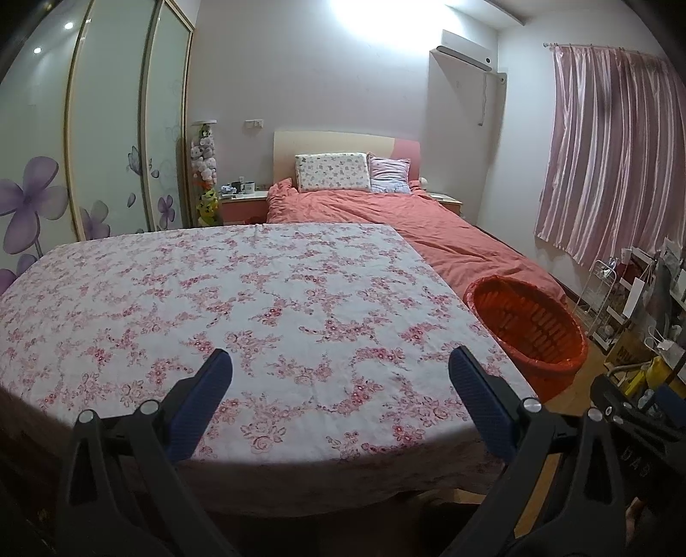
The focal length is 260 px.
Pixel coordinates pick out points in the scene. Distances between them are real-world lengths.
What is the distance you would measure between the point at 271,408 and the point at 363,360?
0.373 feet

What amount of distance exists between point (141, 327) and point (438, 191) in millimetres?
3080

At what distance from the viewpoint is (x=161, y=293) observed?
0.352 meters

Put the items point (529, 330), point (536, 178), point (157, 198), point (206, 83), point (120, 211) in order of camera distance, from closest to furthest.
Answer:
point (529, 330) → point (120, 211) → point (157, 198) → point (206, 83) → point (536, 178)

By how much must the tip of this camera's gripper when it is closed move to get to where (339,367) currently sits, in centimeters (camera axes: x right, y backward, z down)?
(-0.3, -14.0, 5.9)

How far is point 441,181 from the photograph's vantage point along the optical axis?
9.014ft

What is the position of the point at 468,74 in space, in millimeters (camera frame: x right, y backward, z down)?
(1488, -2117, -2415)

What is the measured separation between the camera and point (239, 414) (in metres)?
0.205

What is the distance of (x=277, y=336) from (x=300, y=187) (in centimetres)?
201.3

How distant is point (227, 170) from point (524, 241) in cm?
319.4

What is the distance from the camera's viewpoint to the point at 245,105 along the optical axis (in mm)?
1917

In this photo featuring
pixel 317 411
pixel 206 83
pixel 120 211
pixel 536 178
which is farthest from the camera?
pixel 536 178

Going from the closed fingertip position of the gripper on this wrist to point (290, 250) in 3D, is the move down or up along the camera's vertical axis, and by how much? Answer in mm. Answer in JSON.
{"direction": "up", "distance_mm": 92}

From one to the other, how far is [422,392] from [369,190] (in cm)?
223.2

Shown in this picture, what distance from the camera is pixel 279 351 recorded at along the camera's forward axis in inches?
11.15

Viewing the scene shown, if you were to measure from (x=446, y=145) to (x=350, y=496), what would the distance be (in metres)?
3.135

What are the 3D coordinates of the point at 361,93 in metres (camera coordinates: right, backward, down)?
(0.189, -2.097, -1.810)

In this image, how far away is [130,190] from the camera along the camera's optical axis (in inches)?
45.62

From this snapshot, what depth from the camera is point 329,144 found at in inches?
87.24

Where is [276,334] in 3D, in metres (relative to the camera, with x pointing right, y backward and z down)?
(-0.079, -0.307, 0.066)

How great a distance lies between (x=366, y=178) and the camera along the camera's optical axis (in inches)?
89.28

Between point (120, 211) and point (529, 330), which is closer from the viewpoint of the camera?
point (529, 330)

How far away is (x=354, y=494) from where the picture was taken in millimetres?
196

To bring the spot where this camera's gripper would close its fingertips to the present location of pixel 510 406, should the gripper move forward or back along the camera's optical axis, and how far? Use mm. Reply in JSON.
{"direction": "back", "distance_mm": 64}

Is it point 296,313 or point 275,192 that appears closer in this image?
point 296,313

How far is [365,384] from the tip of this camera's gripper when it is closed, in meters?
0.144
